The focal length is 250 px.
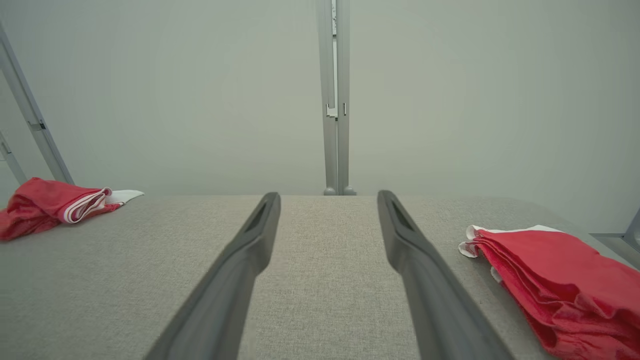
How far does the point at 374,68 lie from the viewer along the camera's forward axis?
2.141 feet

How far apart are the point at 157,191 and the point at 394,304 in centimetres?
90.1

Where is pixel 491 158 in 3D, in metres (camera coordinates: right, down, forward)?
(0.506, -0.059, 0.714)

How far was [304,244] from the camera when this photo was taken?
0.342m

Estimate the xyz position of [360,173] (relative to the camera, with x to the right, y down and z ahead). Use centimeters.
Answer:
(13.1, -1.6, 77.8)

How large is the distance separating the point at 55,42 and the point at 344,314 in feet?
3.553

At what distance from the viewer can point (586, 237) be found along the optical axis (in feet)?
1.180

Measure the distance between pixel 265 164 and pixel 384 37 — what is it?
491 millimetres

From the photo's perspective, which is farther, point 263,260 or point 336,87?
point 336,87

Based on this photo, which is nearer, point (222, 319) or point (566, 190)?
point (222, 319)

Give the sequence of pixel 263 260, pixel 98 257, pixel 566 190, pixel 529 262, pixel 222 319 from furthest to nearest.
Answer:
pixel 566 190 > pixel 98 257 > pixel 529 262 > pixel 263 260 > pixel 222 319

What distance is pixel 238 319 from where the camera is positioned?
0.066 m

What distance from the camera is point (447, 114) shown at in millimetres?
679

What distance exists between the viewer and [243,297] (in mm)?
70

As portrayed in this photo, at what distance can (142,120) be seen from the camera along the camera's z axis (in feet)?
2.514

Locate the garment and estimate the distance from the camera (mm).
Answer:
(50,202), 408 mm

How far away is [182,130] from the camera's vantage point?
767 mm

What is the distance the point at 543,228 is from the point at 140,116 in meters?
1.001
